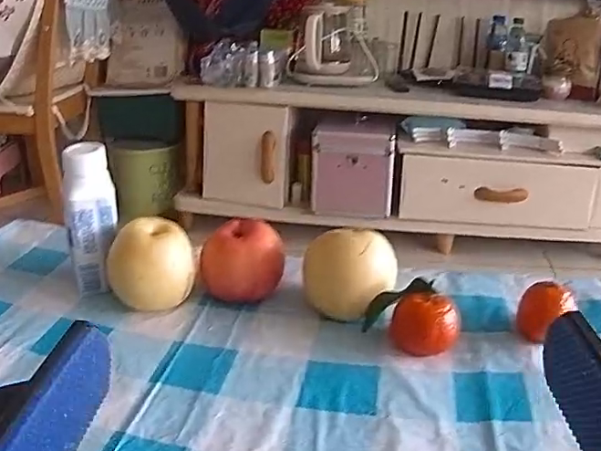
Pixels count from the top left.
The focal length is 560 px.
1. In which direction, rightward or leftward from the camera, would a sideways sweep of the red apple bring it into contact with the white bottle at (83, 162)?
Leftward
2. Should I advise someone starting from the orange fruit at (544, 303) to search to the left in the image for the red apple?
Yes
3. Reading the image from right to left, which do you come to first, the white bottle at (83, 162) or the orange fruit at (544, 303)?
The orange fruit
